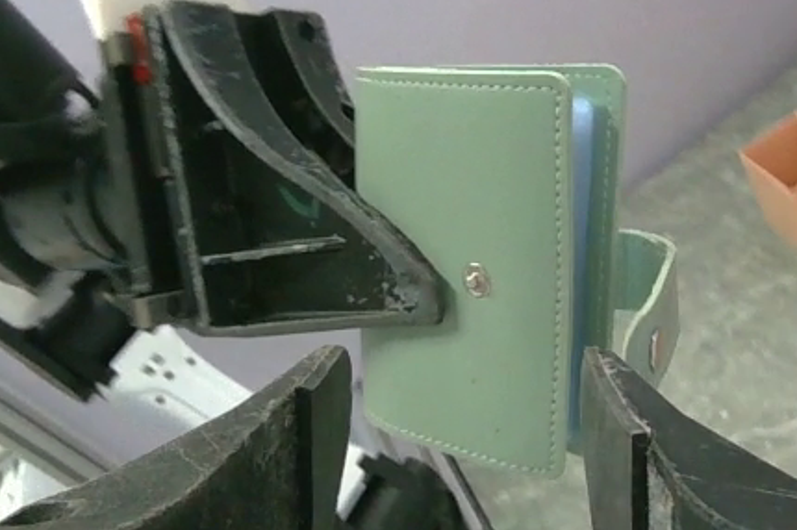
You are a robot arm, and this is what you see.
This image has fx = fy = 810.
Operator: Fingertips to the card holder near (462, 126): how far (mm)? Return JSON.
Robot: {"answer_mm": 73}
